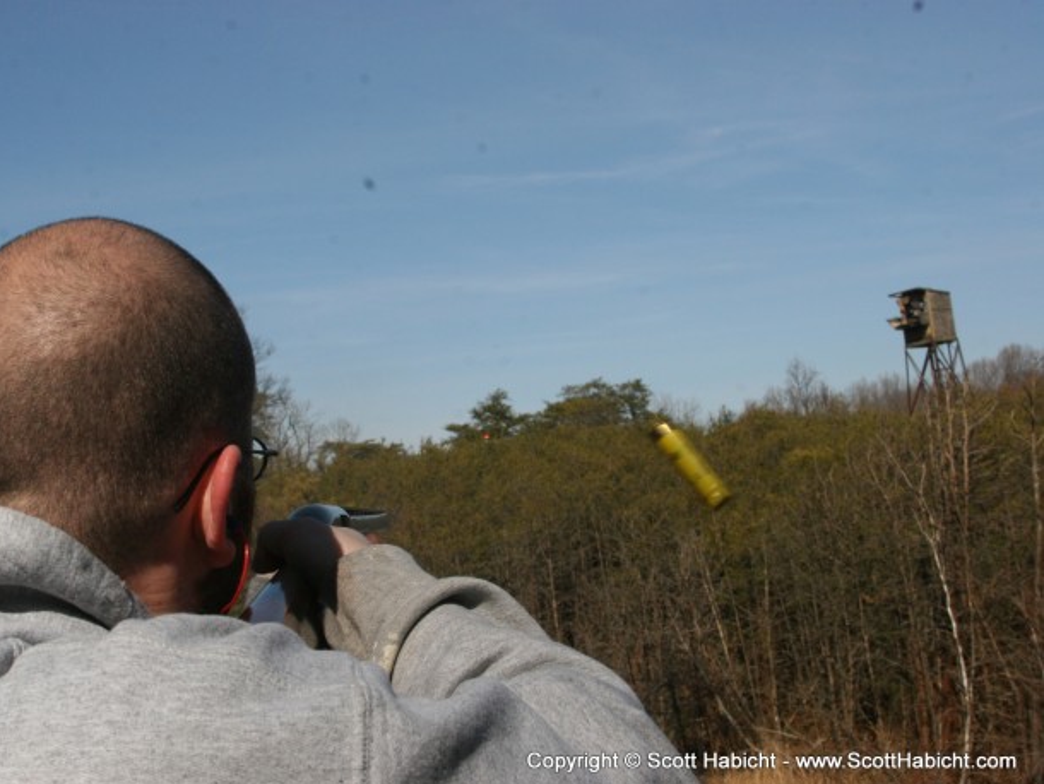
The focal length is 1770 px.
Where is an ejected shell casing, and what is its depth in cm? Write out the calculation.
Location: (692, 464)
Edges: (658, 425), (723, 504)
Size in pixels = √((723 - 658)² + (504 - 425)²) = 102 px
True size ≈ 6.9 cm
Depth = focal length · true size / size in pixels = 1770 · 6.9 / 102 = 119.7 cm
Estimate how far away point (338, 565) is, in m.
0.826
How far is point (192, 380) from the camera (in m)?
0.735
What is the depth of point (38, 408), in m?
0.714
